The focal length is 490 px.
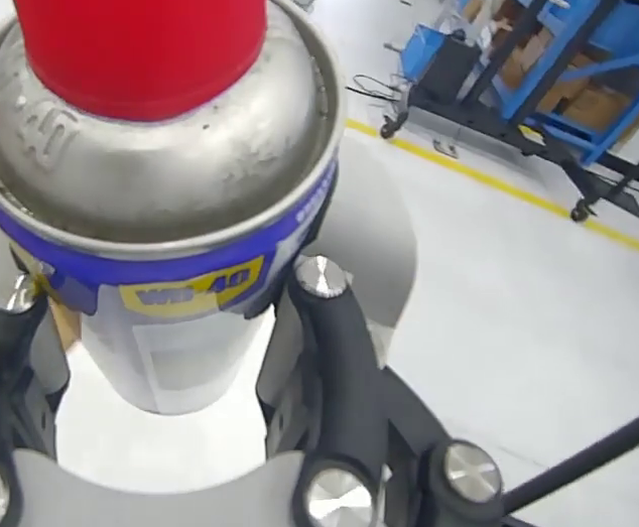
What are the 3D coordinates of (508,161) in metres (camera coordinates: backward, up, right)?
(-2.762, 0.527, 0.955)

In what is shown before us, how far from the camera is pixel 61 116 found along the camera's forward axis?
0.199ft

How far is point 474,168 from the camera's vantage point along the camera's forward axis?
2.54 m

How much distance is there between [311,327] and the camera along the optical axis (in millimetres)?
90

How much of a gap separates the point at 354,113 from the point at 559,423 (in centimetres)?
154.6

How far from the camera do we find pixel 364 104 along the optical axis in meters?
2.61

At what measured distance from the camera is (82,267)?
0.07 metres

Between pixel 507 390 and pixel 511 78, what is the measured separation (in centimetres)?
177.7

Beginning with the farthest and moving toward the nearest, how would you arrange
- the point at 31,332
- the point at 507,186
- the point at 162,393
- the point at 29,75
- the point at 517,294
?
the point at 507,186
the point at 517,294
the point at 162,393
the point at 31,332
the point at 29,75

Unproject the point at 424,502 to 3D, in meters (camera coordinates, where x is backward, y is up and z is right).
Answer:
(-0.083, -0.035, 0.014)

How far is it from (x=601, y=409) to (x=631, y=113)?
5.917ft

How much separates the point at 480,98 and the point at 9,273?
2.94 meters

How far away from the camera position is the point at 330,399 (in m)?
0.08

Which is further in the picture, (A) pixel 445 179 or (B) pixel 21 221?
(A) pixel 445 179

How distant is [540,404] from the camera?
5.438 feet

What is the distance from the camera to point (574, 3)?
2315 millimetres

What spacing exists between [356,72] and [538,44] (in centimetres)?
92.1

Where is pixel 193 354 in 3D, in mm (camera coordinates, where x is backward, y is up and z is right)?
(-106, -20, -28)

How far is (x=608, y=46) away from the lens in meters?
2.59

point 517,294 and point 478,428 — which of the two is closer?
point 478,428

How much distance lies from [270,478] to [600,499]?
67.60 inches

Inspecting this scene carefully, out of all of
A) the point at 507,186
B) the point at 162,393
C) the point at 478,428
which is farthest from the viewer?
the point at 507,186

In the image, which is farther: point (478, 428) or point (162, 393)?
point (478, 428)
